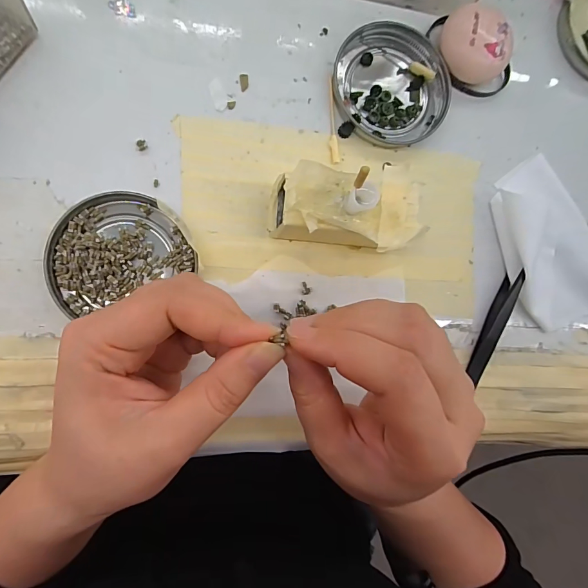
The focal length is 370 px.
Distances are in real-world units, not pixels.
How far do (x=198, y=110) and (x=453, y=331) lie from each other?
216 mm

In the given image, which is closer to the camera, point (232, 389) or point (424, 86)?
point (232, 389)

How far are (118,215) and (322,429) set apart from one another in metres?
0.163

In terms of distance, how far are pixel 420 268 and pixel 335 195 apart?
85 mm

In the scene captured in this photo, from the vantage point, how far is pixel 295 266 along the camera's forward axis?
23.2 centimetres

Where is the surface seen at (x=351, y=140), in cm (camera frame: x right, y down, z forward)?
(3.6, -10.0, 24.9)

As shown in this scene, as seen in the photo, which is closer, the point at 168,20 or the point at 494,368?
the point at 168,20

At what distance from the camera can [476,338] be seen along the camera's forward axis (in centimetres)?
25.9

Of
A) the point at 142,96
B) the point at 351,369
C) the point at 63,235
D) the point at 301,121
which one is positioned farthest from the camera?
the point at 301,121

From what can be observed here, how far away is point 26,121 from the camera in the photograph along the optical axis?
202mm

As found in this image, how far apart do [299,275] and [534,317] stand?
167 millimetres

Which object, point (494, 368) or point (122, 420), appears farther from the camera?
point (494, 368)

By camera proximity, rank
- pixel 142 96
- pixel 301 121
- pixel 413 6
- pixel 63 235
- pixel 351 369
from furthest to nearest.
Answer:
pixel 413 6
pixel 301 121
pixel 142 96
pixel 63 235
pixel 351 369

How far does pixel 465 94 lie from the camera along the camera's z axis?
27.2cm

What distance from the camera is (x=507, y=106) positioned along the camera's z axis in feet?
0.933

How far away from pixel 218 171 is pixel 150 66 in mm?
74

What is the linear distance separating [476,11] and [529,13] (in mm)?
69

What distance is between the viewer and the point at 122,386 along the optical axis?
0.138 meters

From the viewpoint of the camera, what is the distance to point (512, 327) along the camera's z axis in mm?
267

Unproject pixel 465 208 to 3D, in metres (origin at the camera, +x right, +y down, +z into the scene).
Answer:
(0.116, -0.058, 0.266)

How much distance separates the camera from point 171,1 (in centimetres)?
22.6

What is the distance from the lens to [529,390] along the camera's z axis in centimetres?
26.2

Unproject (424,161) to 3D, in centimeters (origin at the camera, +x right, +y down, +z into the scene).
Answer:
(8.6, -8.8, 26.0)
